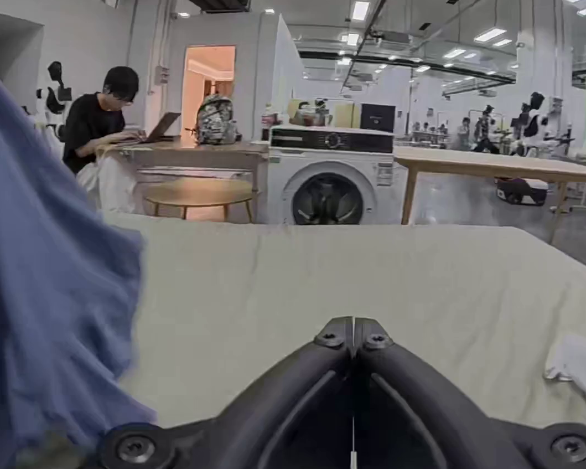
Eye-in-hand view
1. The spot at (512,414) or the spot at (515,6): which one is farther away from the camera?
The spot at (515,6) is the more distant one.
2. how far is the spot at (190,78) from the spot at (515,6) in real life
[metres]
My estimate is 7.8 metres.
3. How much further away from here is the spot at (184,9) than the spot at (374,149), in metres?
It's 4.1 metres deeper.
